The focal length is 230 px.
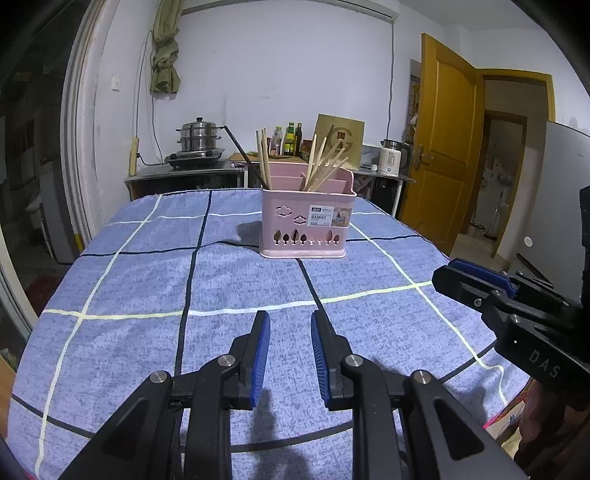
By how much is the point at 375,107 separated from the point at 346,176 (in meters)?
1.630

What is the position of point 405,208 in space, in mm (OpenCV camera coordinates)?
(841, -369, 1509)

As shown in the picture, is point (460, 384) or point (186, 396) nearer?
point (186, 396)

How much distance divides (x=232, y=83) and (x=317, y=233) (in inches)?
62.47

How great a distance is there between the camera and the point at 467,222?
2.635 metres

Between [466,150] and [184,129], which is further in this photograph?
[466,150]

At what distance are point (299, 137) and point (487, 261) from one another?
8.467 ft

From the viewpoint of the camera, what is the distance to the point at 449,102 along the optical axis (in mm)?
1098

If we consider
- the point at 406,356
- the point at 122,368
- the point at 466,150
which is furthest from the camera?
the point at 466,150

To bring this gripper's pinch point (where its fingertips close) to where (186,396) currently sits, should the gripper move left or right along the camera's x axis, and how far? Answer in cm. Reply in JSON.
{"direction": "left", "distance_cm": 3.6}

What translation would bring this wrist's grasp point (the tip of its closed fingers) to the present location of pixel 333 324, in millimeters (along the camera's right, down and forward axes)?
(48, 41, 120)

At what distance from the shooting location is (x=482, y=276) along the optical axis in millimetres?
115

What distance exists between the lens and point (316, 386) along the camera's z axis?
0.181 meters

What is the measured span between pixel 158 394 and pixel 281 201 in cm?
29.6

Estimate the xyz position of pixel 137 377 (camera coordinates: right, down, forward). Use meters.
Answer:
(-0.147, 0.113, 0.156)

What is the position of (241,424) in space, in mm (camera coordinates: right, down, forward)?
(-41, 133, 143)

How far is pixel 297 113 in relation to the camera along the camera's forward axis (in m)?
1.433

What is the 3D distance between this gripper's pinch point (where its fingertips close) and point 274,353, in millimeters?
101

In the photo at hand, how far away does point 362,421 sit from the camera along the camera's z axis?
50 mm

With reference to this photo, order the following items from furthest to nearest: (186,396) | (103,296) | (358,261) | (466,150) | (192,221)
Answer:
(466,150) → (192,221) → (358,261) → (103,296) → (186,396)

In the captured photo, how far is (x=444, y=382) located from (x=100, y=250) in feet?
1.900

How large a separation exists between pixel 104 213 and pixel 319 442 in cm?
129.8

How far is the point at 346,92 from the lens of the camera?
1369 millimetres

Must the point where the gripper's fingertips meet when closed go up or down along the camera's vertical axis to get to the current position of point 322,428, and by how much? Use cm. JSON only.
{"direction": "down", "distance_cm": 10.3}

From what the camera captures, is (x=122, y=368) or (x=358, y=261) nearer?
(x=122, y=368)

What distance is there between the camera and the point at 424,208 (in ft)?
5.064

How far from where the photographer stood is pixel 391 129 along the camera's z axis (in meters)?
1.549
